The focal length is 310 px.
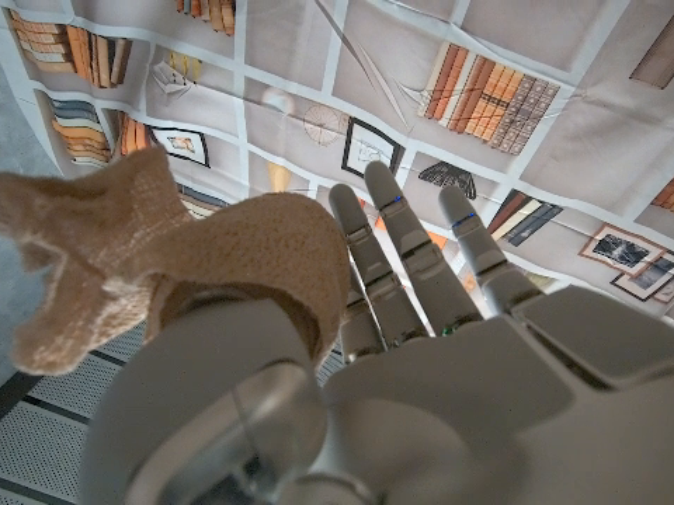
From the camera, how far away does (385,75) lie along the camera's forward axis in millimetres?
503

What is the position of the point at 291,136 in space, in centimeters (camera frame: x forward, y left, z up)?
(60.6, 8.3, 20.0)

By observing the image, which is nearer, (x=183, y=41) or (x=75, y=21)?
(x=183, y=41)

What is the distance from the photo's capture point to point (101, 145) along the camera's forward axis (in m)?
0.81

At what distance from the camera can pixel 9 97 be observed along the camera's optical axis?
2.664ft

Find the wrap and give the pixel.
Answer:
(162, 265)

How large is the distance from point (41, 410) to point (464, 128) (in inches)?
60.59

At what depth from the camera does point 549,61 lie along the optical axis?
16.76 inches

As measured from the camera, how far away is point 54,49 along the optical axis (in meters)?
0.68

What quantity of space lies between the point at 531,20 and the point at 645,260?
44.7 cm

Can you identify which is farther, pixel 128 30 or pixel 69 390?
pixel 69 390

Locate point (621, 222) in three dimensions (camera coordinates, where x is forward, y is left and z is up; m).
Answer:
(0.509, -0.504, 0.049)

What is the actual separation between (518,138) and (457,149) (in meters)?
0.10

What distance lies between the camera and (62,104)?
0.77 meters

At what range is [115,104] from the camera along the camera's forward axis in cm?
72.3

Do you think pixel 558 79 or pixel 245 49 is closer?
pixel 558 79

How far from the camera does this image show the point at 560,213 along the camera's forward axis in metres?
0.53

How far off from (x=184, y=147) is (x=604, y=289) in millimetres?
925
